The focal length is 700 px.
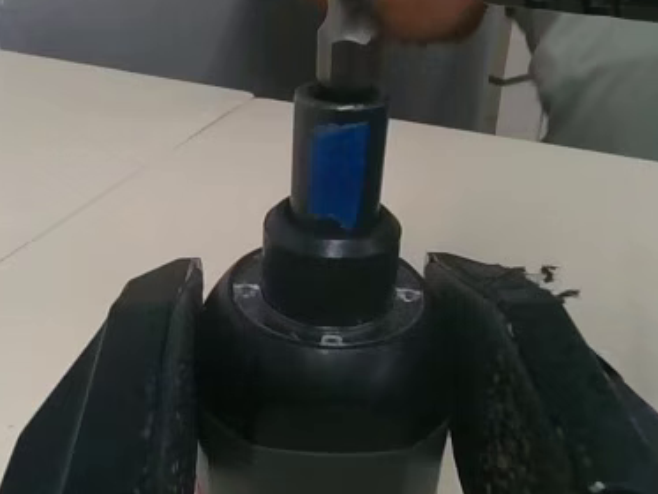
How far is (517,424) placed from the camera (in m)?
0.069

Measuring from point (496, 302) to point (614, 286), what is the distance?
11.48 inches

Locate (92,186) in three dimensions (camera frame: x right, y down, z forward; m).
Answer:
(-0.144, -0.037, 0.410)

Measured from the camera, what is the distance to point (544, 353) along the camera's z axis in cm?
7.0

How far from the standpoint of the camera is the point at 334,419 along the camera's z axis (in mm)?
78

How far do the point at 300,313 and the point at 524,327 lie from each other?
0.024 m

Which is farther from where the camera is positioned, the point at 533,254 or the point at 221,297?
the point at 533,254

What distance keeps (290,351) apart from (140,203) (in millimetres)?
334

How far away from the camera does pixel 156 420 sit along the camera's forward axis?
6.3 centimetres

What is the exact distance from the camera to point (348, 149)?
2.97 inches

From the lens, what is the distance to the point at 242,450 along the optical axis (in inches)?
3.22

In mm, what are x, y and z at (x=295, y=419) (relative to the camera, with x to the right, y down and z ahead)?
(-4, 19, 78)

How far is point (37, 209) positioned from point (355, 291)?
1.136ft

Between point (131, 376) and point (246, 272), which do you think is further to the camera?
point (246, 272)

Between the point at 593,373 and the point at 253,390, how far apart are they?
0.035 meters

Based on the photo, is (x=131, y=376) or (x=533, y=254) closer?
(x=131, y=376)

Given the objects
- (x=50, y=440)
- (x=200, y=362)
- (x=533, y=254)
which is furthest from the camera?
(x=533, y=254)

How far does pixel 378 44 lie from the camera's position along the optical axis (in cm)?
7.7

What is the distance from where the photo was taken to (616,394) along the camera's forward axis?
67 mm

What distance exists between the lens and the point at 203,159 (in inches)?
17.67

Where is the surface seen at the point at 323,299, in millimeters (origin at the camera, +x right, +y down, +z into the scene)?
(-1, 6, 79)

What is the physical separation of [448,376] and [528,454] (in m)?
0.019

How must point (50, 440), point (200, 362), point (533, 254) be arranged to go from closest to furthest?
point (50, 440) < point (200, 362) < point (533, 254)
